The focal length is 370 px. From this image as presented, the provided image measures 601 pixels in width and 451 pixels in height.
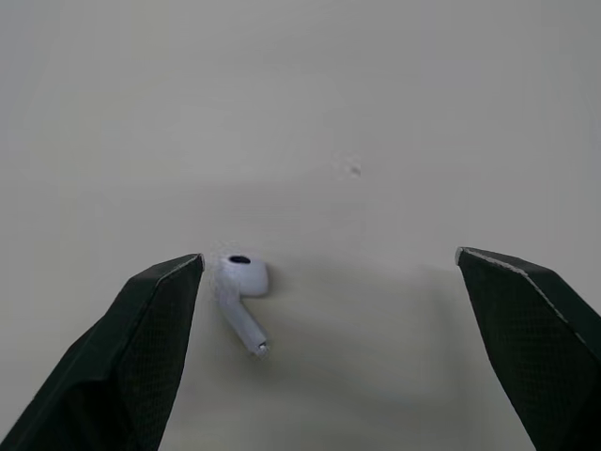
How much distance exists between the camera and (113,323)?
6.3 centimetres

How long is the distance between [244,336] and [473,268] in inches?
2.73

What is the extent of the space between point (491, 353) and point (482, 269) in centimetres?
2.0

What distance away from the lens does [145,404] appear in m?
0.065

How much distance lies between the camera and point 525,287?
72 millimetres

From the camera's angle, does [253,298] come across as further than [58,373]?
Yes

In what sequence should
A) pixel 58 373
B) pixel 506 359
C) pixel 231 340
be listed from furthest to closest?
pixel 231 340
pixel 506 359
pixel 58 373

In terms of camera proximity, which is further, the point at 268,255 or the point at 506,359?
the point at 268,255

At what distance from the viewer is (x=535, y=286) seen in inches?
2.74

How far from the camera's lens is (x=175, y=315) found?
8.0 cm

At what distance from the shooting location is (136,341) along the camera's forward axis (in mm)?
63

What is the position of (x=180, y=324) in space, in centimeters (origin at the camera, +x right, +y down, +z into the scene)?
(-2.8, 2.2, 8.4)

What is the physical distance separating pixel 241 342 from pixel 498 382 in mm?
72

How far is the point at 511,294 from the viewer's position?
0.077 metres

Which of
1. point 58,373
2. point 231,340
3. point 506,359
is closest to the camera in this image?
point 58,373

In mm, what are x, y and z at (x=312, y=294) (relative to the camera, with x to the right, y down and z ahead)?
(3, 23, 125)

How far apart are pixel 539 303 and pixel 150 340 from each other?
7.3cm

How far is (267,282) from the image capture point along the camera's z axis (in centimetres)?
12.4

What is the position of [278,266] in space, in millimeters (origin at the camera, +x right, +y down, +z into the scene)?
(-9, 13, 128)

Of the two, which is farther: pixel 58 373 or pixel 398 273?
pixel 398 273

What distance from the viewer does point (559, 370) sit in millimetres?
64

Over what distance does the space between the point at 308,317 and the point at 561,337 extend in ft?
0.240

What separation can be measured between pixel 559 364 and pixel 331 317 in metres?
0.069
